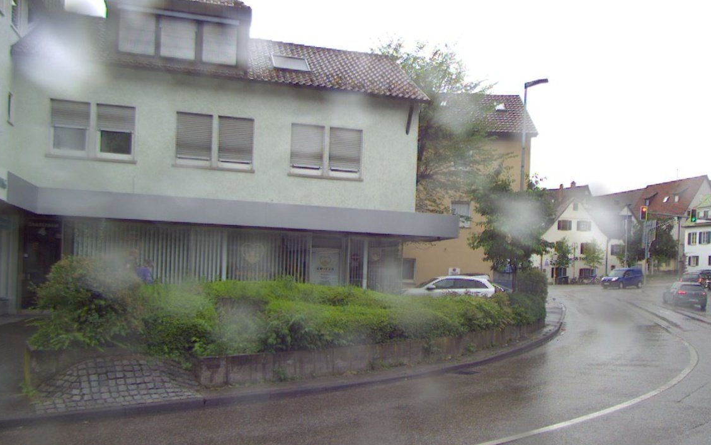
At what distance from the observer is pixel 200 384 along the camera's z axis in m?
8.65

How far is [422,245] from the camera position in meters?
32.2

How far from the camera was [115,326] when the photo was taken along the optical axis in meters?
8.46

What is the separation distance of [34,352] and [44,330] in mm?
654

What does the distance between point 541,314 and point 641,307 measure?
39.2 ft

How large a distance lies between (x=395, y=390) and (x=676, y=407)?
16.8ft

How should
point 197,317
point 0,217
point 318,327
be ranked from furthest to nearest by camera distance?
point 0,217 > point 318,327 > point 197,317

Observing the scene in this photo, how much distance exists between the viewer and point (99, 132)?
2133cm

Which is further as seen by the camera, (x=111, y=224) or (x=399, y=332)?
(x=111, y=224)

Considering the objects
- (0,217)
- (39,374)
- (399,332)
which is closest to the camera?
(39,374)

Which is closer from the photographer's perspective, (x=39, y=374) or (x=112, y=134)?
(x=39, y=374)

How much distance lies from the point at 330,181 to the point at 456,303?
6.56m

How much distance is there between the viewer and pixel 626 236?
68121mm

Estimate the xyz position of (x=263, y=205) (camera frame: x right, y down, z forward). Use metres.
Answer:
(-2.57, -0.45, 17.60)

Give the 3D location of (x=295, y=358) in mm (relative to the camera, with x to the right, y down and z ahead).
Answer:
(-962, 2085, 9772)

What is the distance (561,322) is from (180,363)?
1570 centimetres

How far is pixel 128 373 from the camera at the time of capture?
8.18 metres

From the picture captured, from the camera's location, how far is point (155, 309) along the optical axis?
9001 mm

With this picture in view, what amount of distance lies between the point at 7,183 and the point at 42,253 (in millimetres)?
7152

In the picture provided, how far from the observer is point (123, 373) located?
319 inches

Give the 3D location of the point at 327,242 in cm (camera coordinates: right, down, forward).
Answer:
(-87, 63, 1962)

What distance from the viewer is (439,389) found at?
40.3 ft

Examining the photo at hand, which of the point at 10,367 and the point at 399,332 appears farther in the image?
the point at 399,332
